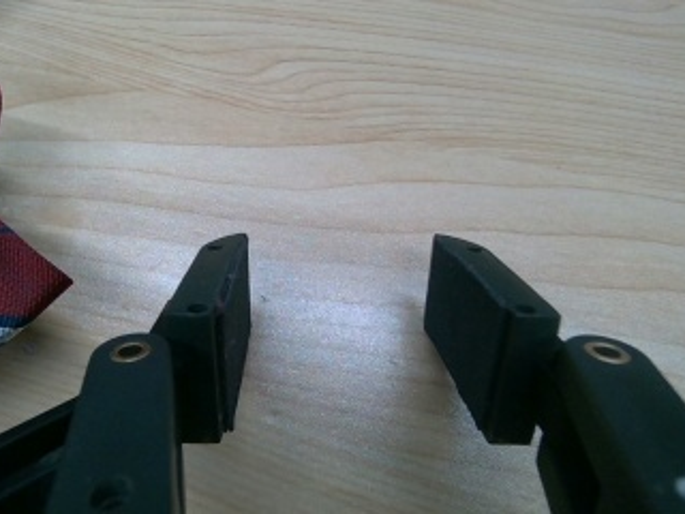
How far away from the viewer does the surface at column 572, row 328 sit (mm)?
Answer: ~116 millimeters
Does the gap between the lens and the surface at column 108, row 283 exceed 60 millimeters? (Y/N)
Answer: Y
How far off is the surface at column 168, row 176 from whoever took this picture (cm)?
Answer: ~12.8 centimeters
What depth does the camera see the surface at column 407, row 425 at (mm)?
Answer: ~101 millimeters
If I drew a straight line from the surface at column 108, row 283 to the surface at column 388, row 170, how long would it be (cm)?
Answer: ~8.2 centimeters
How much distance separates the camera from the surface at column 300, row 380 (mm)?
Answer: ~104 millimeters
